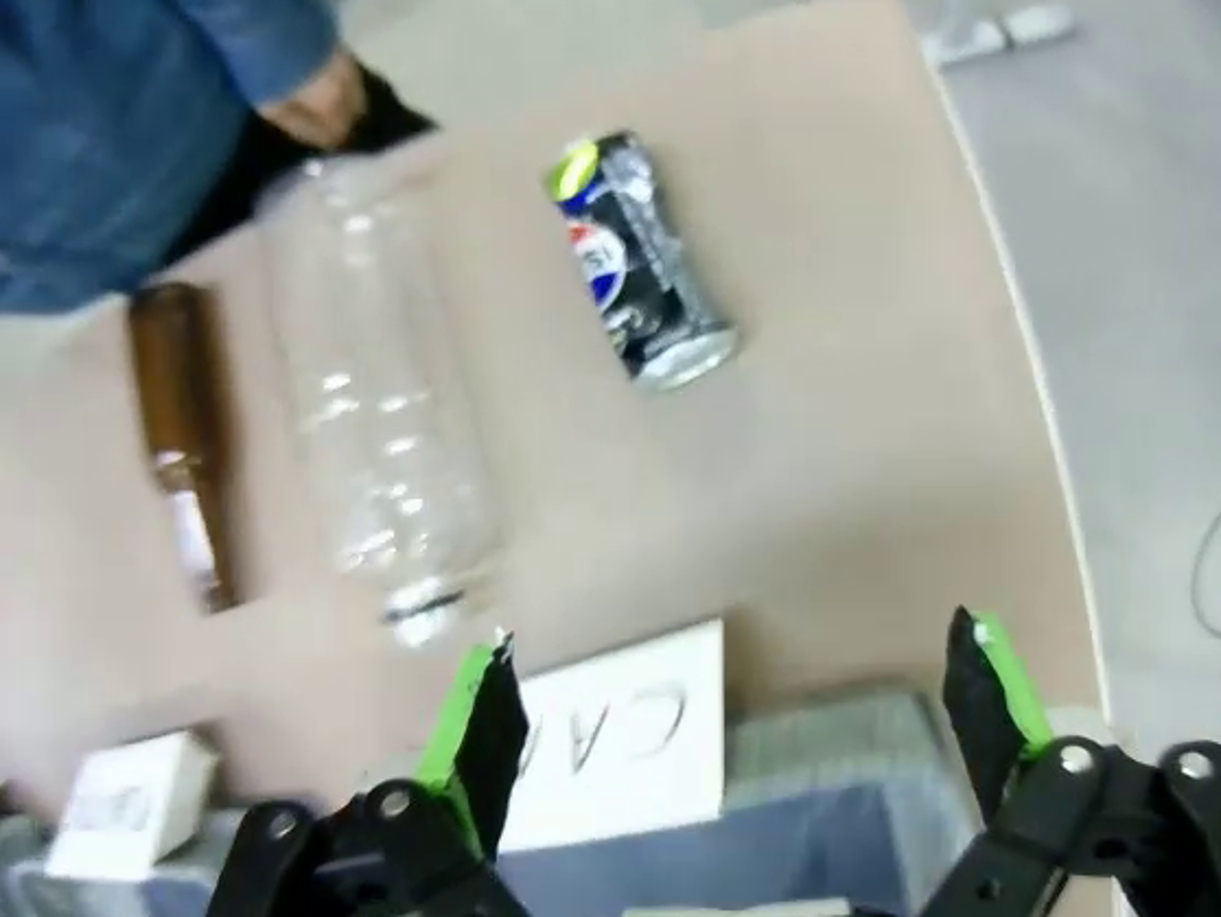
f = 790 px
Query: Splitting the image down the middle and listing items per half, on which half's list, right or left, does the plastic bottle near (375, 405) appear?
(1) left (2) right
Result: 1
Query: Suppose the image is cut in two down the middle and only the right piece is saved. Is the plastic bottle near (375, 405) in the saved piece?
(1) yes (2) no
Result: 2
